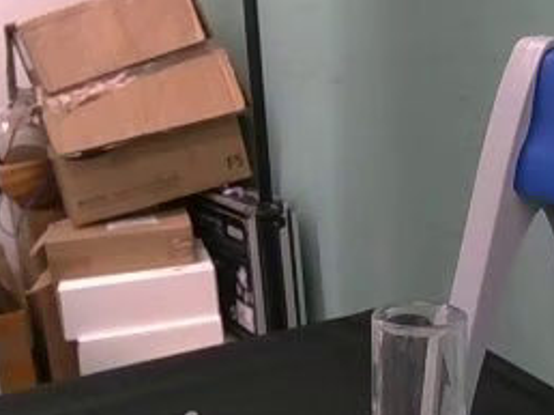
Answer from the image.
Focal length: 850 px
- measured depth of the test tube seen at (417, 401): 147 mm
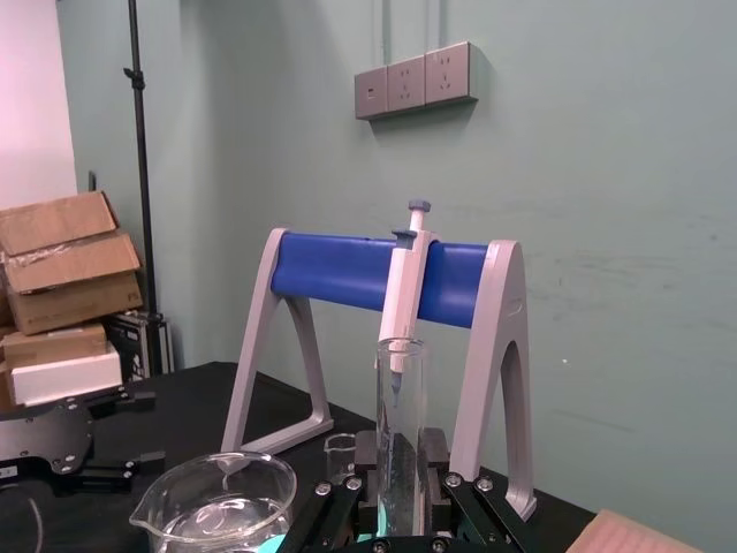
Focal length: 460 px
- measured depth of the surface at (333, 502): 142 mm
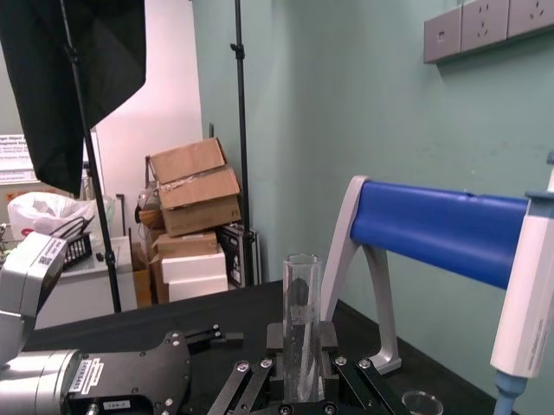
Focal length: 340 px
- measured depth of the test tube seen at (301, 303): 149 mm
